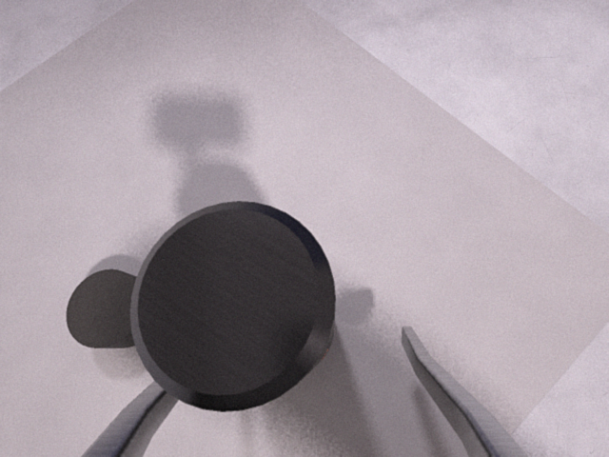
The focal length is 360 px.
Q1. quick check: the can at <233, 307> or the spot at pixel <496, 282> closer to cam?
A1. The can at <233, 307>.

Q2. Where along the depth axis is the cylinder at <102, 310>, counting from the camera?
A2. 20.2 centimetres.

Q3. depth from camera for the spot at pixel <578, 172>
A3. 23.4 centimetres.

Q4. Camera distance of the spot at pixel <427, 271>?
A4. 21.9 centimetres.

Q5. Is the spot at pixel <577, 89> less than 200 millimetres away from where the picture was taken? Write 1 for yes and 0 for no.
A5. 0

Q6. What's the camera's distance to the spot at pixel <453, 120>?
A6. 25.1 centimetres.

